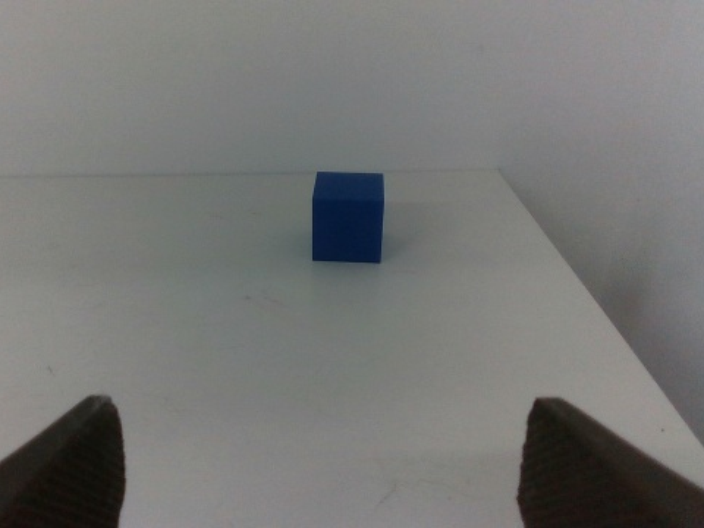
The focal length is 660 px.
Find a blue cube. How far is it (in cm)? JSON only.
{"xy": [348, 216], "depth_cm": 46.7}
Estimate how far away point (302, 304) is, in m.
0.441
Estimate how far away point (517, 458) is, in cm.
31.5
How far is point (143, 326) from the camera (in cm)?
42.2
